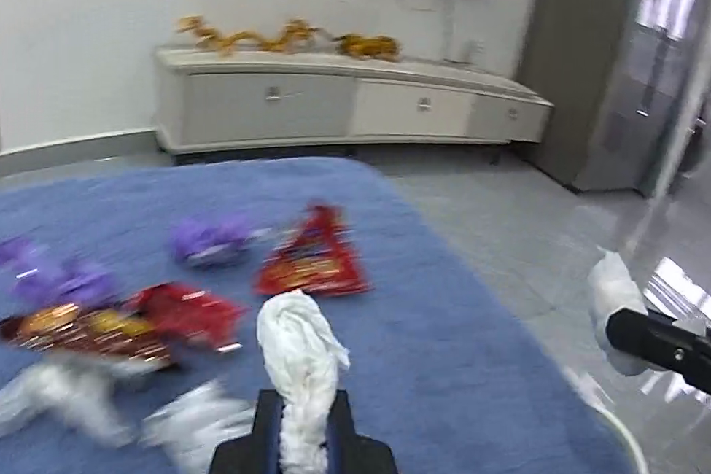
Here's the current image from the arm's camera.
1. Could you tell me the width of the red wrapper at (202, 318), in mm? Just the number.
33
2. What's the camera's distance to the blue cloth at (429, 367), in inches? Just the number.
12
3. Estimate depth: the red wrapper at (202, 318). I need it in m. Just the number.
0.27
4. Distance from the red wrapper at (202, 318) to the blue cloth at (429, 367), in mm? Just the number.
159
